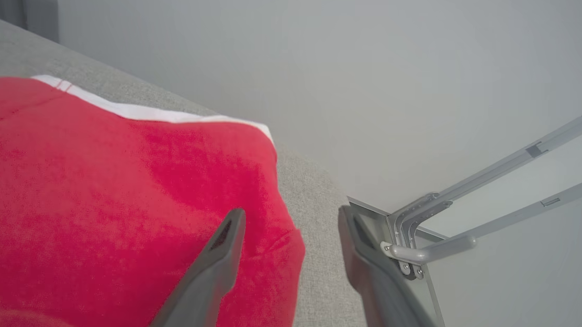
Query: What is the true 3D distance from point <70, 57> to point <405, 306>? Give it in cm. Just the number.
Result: 23.3
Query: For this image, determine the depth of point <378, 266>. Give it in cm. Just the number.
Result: 7.2
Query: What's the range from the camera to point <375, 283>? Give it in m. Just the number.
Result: 0.068
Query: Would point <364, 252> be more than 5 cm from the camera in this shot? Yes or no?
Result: Yes
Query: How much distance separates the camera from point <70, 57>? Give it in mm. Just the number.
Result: 173
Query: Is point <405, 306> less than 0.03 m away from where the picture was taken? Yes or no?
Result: No
